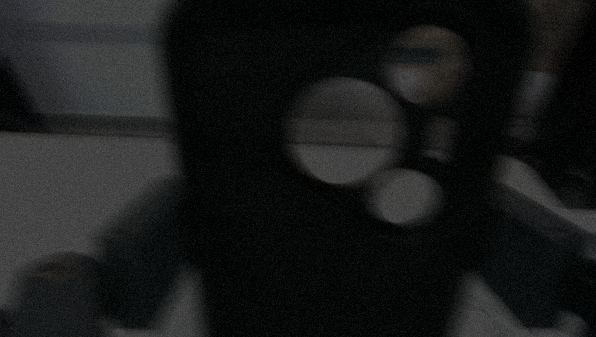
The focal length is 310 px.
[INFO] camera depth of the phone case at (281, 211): 7.6 cm.
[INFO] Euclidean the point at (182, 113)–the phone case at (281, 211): 3.3 cm.
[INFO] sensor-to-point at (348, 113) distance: 161.5 cm.
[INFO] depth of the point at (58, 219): 22.8 cm.
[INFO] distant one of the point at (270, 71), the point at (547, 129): The point at (547, 129).
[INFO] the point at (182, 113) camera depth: 6.8 cm.
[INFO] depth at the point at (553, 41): 106.9 cm.
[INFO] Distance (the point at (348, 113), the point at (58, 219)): 149.5 cm.
